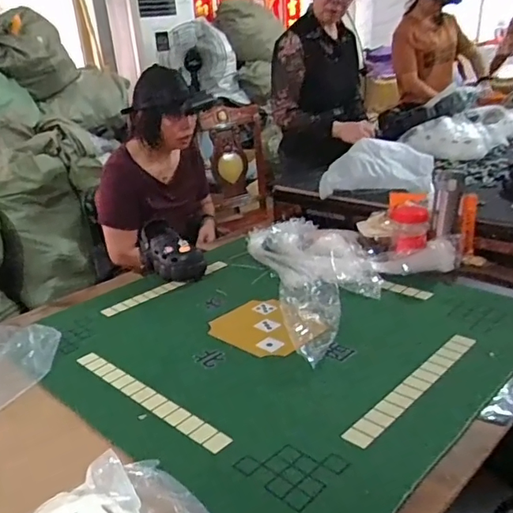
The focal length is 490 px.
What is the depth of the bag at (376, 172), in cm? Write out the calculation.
Edge pixels: (323, 173), (434, 167)
Actual size ≈ 37.7 cm
Size in pixels = √((434 - 323)² + (173 - 167)²) = 111 px
Depth = focal length × actual size / size in pixels = 490 × 37.7 / 111 = 166.4 cm
